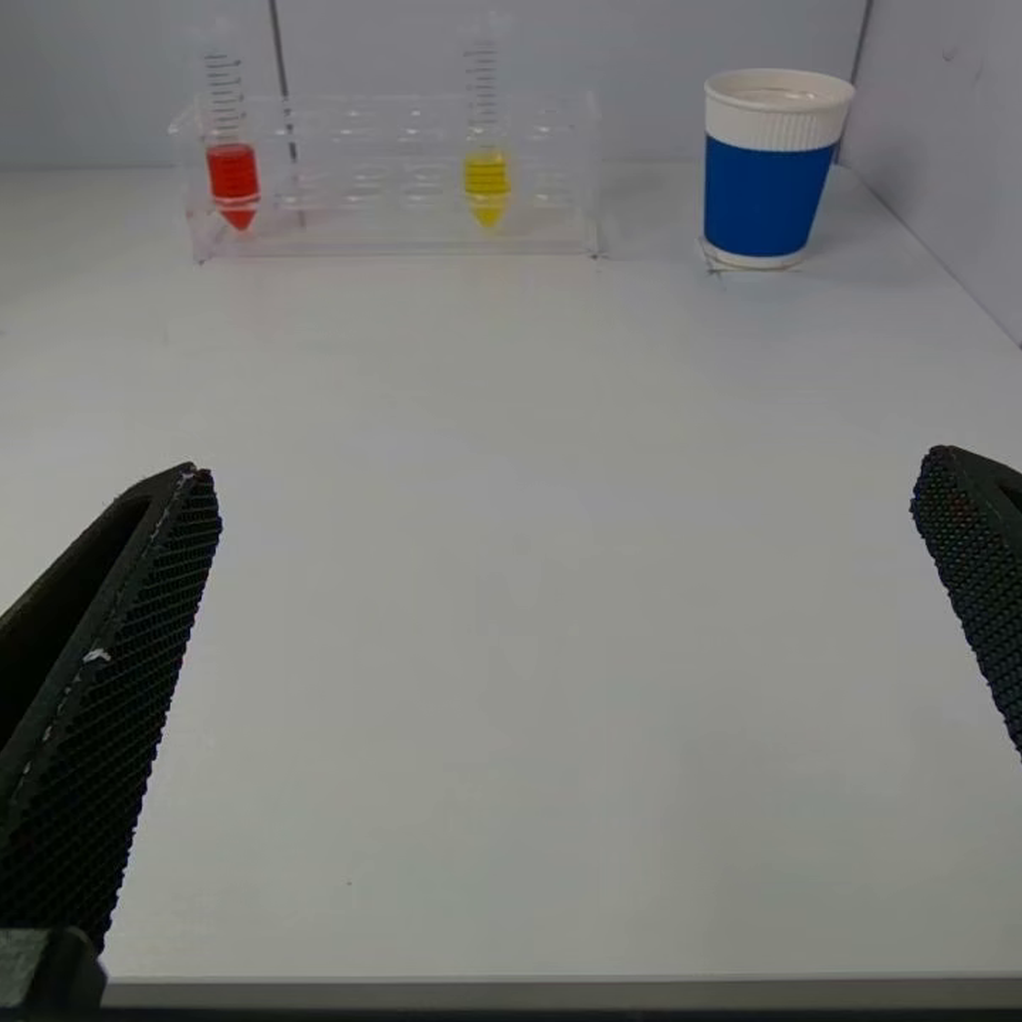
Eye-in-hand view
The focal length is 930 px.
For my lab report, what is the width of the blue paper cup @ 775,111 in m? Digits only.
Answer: 0.062
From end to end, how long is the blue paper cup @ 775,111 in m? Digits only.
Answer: 0.111
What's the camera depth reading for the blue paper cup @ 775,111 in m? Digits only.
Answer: 0.455
